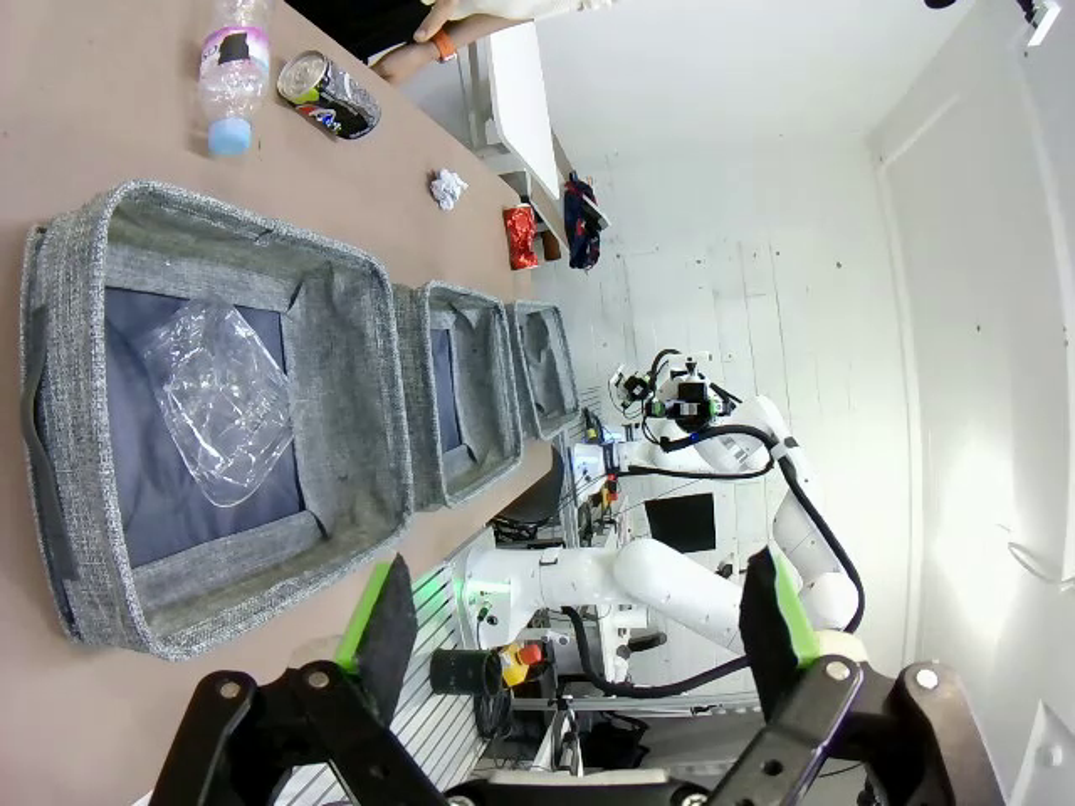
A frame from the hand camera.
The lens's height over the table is 30.8 cm.
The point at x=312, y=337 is 1.7 cm above the table.
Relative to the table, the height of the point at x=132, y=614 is 8.3 cm.
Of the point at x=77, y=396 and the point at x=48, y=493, the point at x=77, y=396 is higher.
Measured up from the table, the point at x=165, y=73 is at 0.0 cm.
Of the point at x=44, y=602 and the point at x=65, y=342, the point at x=44, y=602 is lower.
